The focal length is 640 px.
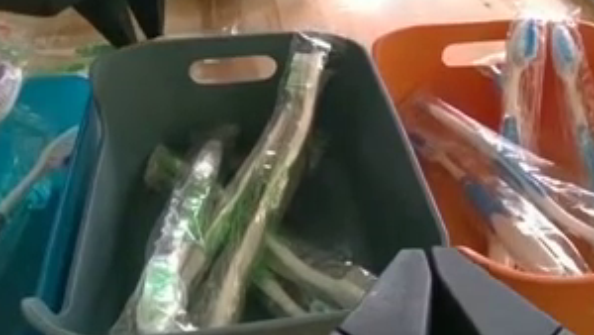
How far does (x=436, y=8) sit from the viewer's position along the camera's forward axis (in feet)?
1.92

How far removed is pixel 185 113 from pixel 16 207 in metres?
0.10

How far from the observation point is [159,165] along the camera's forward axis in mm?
372

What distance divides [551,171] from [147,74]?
222mm

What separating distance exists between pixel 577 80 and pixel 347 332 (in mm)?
311

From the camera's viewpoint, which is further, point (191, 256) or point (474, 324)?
point (191, 256)

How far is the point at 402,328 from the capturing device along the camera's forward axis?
0.07 metres

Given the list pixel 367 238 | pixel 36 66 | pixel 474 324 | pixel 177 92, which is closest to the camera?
pixel 474 324

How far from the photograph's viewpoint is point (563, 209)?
25.6 cm

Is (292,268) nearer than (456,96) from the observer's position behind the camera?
Yes

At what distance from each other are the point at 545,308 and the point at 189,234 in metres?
0.15

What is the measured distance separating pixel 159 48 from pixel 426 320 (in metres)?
0.31

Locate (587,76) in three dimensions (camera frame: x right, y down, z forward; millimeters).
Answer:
(162, -51, 340)

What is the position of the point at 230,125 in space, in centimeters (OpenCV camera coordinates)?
(-3.8, -2.5, 38.5)

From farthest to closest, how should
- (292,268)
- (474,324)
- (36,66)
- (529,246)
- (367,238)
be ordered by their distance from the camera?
(36,66) > (367,238) > (292,268) > (529,246) > (474,324)

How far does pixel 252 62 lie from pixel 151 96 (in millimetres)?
60

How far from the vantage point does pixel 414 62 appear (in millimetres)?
369

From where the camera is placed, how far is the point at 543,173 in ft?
0.90

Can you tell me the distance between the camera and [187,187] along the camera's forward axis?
0.30m

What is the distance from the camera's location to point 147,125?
37.5 centimetres

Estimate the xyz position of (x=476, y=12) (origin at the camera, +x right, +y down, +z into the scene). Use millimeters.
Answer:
(167, -143, 575)

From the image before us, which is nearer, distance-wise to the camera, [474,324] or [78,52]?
[474,324]

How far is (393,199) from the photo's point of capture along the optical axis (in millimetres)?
289
